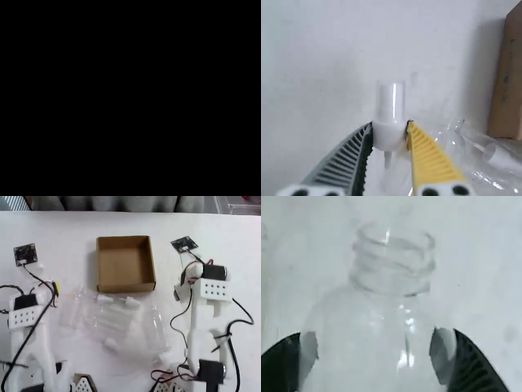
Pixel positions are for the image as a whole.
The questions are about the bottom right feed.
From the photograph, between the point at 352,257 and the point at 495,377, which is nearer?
the point at 495,377

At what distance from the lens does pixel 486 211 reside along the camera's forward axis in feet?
0.700

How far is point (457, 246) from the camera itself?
218mm

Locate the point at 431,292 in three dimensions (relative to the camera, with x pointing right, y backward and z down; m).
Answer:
(0.023, -0.225, -0.001)

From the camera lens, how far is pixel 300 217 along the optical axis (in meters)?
0.209

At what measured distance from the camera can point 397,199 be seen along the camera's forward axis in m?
0.209

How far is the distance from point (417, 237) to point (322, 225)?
2.07 inches

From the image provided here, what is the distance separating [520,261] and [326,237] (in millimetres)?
111

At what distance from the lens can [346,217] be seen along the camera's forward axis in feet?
0.688

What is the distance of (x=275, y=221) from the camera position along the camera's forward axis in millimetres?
209

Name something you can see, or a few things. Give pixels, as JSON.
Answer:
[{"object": "clear bottle", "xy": [371, 387]}]

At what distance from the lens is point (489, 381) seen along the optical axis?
10.8cm

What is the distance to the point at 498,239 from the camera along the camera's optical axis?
21.8cm

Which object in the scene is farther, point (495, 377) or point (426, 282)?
point (426, 282)

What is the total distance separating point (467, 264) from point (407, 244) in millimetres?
36

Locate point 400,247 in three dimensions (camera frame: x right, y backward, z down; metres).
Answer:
(0.005, -0.215, -0.026)

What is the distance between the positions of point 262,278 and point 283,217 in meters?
0.037
